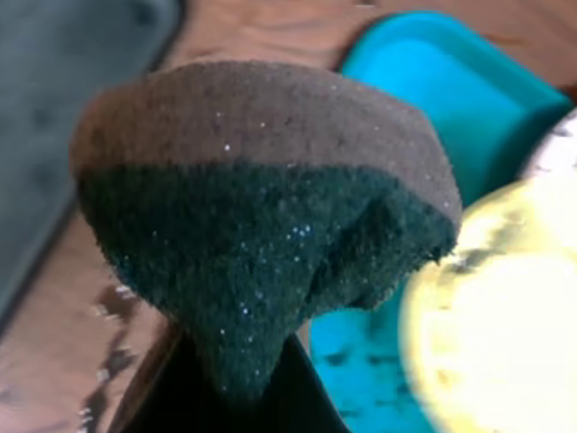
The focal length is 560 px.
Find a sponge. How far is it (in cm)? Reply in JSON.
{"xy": [269, 189], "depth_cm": 6.5}
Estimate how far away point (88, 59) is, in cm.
31.0
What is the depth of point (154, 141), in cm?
7.0
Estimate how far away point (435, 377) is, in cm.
32.5
